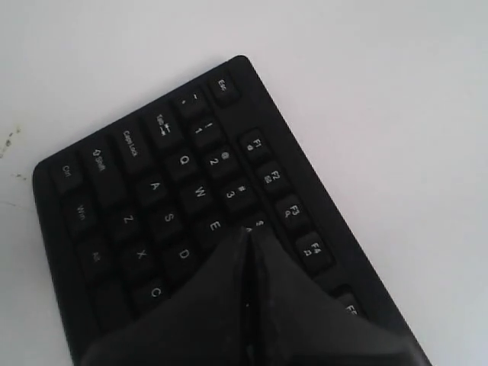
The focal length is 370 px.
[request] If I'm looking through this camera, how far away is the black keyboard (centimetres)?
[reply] ~19.3 centimeters
